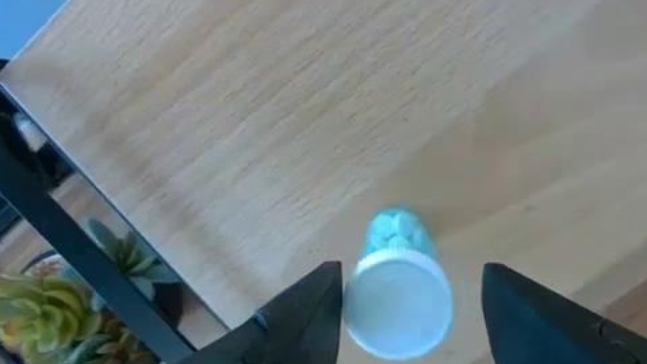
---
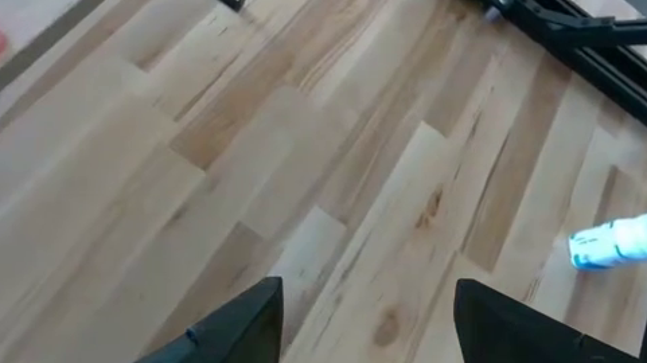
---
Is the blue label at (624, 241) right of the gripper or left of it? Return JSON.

{"value": "right"}

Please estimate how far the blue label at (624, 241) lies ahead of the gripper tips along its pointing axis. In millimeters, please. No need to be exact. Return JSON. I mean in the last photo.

{"value_mm": 264}

